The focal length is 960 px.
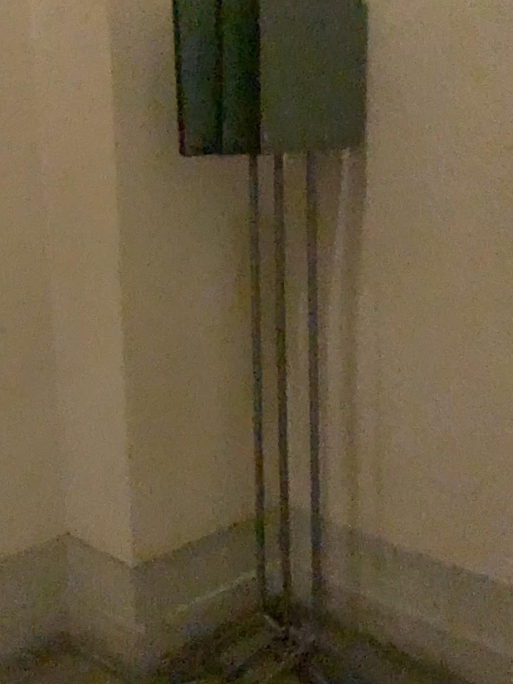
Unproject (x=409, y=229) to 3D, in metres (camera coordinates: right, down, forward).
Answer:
(0.39, -0.29, 2.46)

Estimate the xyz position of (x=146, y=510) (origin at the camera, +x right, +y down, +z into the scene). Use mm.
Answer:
(-297, 453, 2585)

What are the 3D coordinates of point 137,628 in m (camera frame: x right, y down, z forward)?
(-0.32, 0.78, 2.62)

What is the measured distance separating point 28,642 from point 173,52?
5.39 feet

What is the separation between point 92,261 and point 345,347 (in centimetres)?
75

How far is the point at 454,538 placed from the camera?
254cm

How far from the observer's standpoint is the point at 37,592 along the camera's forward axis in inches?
104

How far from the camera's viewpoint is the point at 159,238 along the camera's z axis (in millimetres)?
2472

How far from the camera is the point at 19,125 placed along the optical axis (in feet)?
7.91

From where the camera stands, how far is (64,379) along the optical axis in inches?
101

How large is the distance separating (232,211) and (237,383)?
19.6 inches

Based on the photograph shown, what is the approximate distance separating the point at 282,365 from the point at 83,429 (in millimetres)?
606

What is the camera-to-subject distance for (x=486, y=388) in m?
2.39

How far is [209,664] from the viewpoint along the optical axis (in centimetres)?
264

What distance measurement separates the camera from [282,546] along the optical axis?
297 cm

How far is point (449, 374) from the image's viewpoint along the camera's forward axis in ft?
8.07

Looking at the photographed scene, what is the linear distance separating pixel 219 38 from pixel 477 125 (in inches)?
25.2
